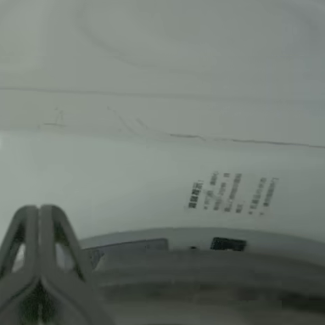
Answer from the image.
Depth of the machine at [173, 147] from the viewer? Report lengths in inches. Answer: Around 9.9 in.
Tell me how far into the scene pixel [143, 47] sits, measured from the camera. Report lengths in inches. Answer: It's 15.4 in away.
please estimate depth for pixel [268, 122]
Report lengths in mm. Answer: 285 mm or so.
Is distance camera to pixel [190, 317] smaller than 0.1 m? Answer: No.
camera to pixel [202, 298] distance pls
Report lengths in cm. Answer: Depth: 25.4 cm.
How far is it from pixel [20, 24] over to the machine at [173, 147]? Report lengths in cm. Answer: Best guess: 27.2 cm.
